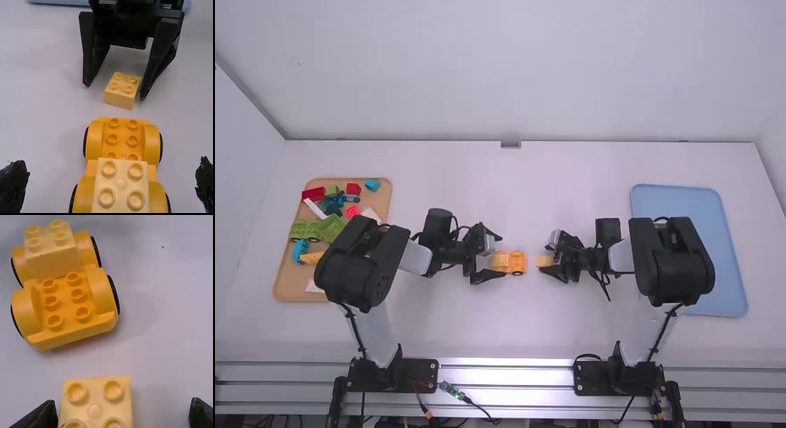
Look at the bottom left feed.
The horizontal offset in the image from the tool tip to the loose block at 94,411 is 0.012 metres to the left.
